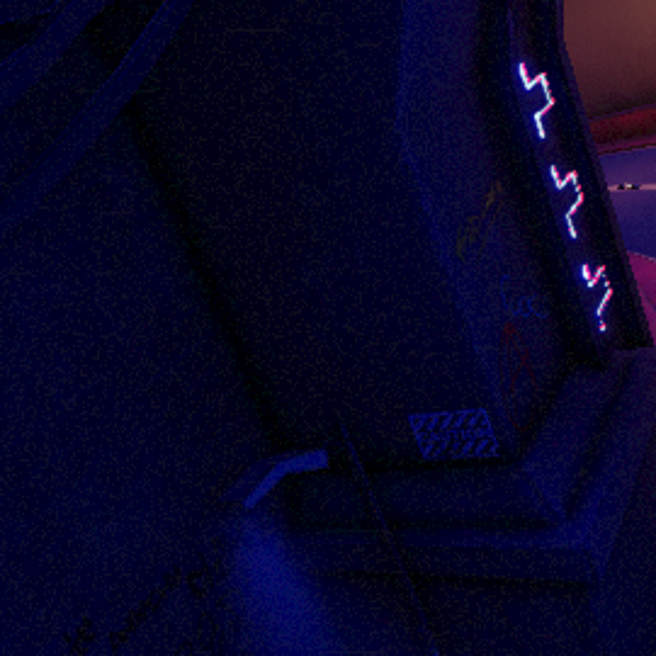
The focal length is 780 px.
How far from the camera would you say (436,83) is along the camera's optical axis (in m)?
8.72

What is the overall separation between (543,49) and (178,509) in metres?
7.90

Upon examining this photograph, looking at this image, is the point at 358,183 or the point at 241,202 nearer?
the point at 358,183

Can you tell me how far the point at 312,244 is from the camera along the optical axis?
8916mm

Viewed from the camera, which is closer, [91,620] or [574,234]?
[91,620]

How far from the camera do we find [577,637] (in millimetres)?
9144

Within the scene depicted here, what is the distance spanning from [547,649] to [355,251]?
16.5ft

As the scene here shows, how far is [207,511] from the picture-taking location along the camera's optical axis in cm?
908

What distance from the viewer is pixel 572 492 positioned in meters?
9.02

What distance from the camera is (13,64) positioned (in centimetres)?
364

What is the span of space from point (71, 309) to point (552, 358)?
5.94 m

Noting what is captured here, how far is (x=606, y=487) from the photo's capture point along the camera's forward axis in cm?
908

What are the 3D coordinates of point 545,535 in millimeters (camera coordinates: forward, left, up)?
(8556, -2111, -2161)

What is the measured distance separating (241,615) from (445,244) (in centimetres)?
491

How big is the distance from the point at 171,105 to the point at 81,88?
1034 millimetres

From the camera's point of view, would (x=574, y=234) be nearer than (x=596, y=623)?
No

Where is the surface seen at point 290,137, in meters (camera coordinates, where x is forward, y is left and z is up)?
(8.47, 0.48, 1.98)

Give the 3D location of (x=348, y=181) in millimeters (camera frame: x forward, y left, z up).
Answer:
(8414, -122, 1491)

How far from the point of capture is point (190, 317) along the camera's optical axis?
9.43m

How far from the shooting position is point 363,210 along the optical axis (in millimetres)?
8485

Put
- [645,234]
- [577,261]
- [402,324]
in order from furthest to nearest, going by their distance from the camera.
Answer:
[645,234] → [577,261] → [402,324]

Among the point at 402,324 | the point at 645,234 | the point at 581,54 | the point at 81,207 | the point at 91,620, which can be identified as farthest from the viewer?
the point at 581,54

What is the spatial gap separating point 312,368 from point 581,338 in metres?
3.58
